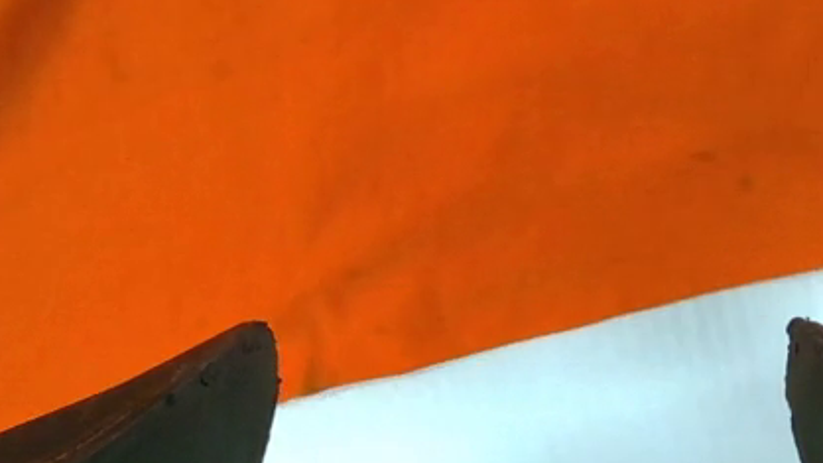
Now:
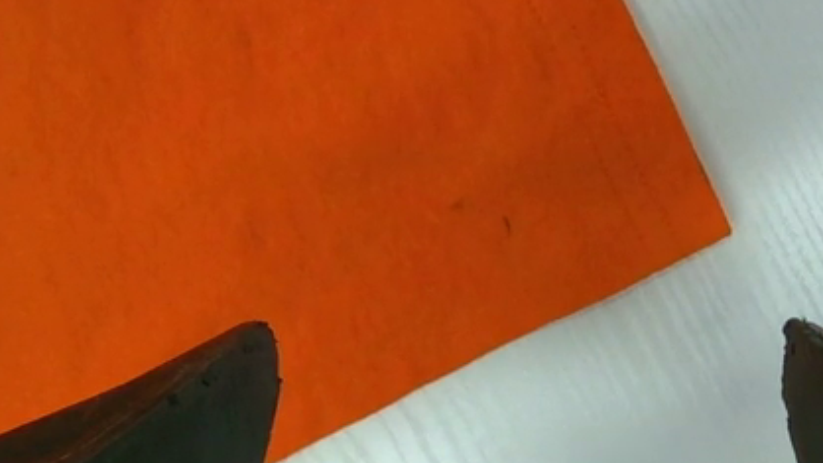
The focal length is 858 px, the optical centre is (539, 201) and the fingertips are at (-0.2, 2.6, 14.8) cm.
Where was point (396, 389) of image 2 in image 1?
[604, 311]
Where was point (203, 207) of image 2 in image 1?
[472, 106]
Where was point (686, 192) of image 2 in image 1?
out of view
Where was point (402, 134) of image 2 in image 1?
[672, 81]
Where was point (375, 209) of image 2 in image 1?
[628, 142]
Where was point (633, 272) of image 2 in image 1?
out of view
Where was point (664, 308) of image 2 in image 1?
out of view
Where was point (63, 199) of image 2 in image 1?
[346, 72]
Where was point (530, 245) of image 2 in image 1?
[763, 205]
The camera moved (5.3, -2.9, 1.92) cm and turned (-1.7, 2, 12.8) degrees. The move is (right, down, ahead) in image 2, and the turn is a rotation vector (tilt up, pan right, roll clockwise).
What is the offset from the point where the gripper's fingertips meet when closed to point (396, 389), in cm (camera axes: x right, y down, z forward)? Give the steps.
In image 1: (604, 311)
Lens distortion: small
Corrected for the turn = (604, 311) rotated by (1.7, -2, -12.8) degrees = (594, 271)
Disparity in x = 594 - 396 = 198 px
Pixels from centre = 594 - 539 = 55 px
Depth = (focal length * move right - pixels from centre * move ahead) / disparity = (858 * 5.3 - 55 * 1.92) / 198 = (4547.4 - 105.6) / 198 = 4441.8 / 198 = 22.4 cm
Right of the camera = (x - centre x) * depth / focal length = (396 - 539) * 22.4 / 858 = -3.7 cm
Down from the camera = (y - centre y) * depth / focal length = (389 - 201) * 22.4 / 858 = 4.9 cm
Offset = (right, down, depth) - fingertips = (-3.7, 4.9, 22.4) - (-0.2, 2.6, 14.8) = (-3.5, 2.3, 7.6) cm
If I closed now, would that point be between the fingertips? no
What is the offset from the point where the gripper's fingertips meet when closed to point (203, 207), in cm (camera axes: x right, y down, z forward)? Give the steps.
In image 1: (472, 106)
Lens distortion: small
Corrected for the turn = (472, 106) rotated by (1.7, -2, -12.8) degrees = (419, 101)
Disparity in x = 419 - 203 = 216 px
Pixels from centre = 419 - 539 = -120 px
Depth = (focal length * move right - pixels from centre * move ahead) / disparity = (858 * 5.3 - (-120) * 1.92) / 216 = (4547.4 - (-230.4)) / 216 = 4777.8 / 216 = 22.1 cm
Right of the camera = (x - centre x) * depth / focal length = (203 - 539) * 22.1 / 858 = -8.7 cm
Down from the camera = (y - centre y) * depth / focal length = (207 - 201) * 22.1 / 858 = 0.2 cm
Offset = (right, down, depth) - fingertips = (-8.7, 0.2, 22.1) - (-0.2, 2.6, 14.8) = (-8.5, -2.4, 7.3) cm
If I closed now, would that point be between the fingertips? no
